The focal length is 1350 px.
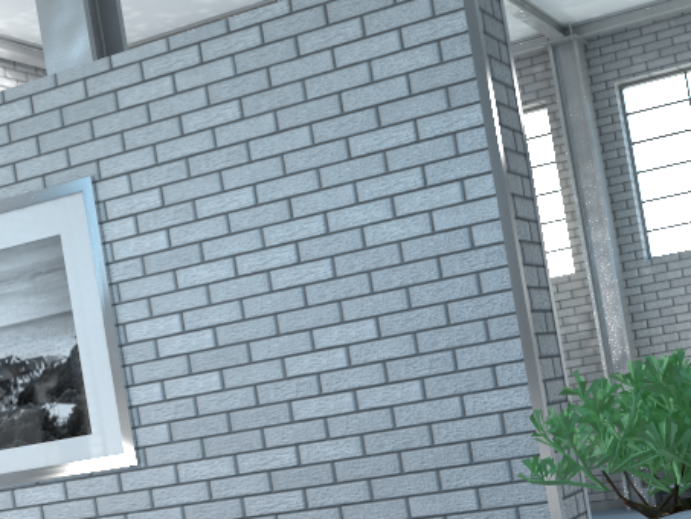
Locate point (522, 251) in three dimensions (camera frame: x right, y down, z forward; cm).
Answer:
(54, -2, 414)

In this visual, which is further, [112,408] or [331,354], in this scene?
[112,408]

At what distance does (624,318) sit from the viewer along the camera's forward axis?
10992mm

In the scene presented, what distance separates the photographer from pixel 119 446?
4.64 m

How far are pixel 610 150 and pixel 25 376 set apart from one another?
7.48 metres

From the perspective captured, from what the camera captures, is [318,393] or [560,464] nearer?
[560,464]

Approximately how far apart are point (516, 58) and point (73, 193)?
7558 millimetres

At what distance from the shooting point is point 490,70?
13.7ft

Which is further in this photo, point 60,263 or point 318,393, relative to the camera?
point 60,263

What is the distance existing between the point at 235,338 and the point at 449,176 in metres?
0.90

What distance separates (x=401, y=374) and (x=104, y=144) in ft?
4.45

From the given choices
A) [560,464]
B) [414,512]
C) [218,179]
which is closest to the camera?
[560,464]

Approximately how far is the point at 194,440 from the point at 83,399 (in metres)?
0.46

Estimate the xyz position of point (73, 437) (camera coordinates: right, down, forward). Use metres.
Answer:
(-0.96, 0.63, 4.72)

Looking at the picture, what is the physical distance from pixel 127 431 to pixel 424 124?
147 cm

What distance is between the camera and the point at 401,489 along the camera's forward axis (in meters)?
4.20

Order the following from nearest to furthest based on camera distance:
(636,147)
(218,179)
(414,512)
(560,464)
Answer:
(560,464)
(414,512)
(218,179)
(636,147)

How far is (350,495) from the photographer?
14.0ft

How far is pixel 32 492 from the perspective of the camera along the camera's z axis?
189 inches

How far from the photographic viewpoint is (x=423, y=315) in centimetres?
419

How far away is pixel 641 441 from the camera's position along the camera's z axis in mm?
711

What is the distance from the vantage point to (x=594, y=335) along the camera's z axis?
11378 millimetres

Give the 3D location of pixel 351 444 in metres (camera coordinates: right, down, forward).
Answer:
(0.02, 0.59, 4.28)
